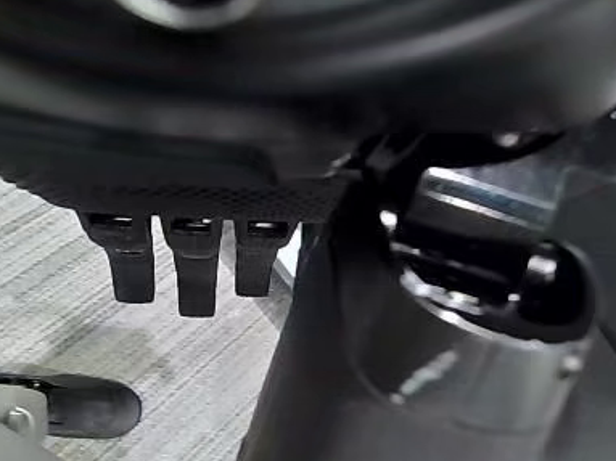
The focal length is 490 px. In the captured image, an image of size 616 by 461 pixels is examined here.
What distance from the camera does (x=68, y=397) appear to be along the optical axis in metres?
0.41

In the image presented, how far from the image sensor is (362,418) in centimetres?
6.0

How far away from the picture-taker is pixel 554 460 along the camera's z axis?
0.62m

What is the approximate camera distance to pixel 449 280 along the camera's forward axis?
63 millimetres

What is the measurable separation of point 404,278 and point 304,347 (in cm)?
1.8

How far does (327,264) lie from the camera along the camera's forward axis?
0.07m

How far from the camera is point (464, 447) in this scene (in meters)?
0.06

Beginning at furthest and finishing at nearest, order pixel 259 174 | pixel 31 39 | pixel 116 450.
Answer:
pixel 116 450 > pixel 259 174 > pixel 31 39

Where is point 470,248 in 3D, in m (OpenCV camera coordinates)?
(0.021, 0.003, 0.066)

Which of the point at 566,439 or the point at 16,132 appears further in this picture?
the point at 566,439

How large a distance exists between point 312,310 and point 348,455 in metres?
0.02

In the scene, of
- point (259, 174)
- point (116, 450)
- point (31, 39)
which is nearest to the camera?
point (31, 39)

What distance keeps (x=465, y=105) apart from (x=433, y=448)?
0.04 m

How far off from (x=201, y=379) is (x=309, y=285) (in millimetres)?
580

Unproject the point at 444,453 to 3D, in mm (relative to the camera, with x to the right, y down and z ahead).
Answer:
(17, 28, 59)

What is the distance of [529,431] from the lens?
2.36 inches

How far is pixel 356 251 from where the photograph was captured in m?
0.06

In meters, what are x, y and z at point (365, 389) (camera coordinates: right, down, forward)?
(0.007, 0.020, 0.059)

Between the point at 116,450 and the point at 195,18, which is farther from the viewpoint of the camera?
the point at 116,450

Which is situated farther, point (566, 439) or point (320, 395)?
point (566, 439)

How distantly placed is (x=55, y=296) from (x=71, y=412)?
190 millimetres

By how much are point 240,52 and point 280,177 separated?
0.02m

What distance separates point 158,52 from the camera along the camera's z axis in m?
0.05
